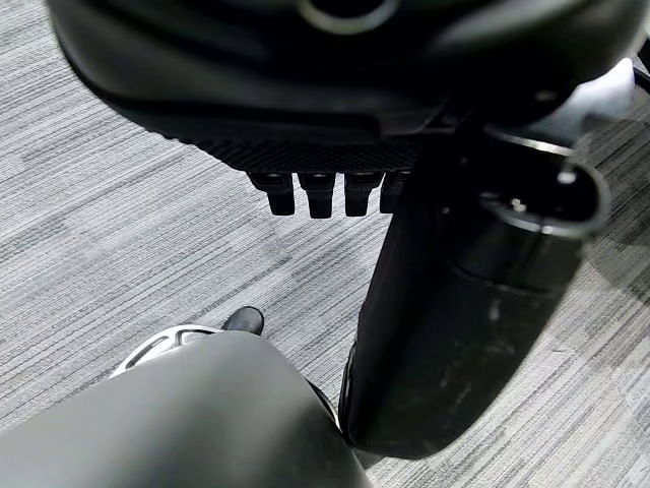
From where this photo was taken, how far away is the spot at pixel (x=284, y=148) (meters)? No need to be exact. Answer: It's 0.07 m away.
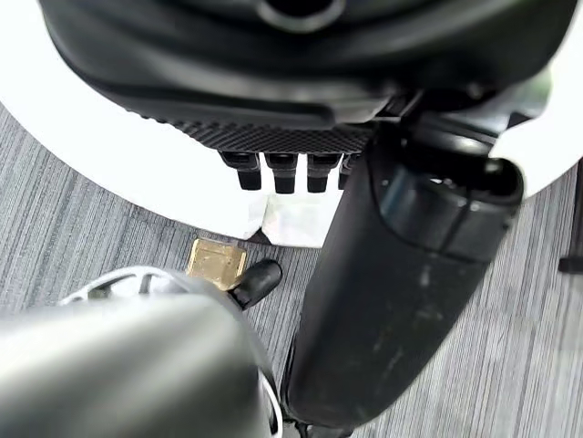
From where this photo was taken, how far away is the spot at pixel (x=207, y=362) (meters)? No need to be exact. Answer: It's 0.09 m away.
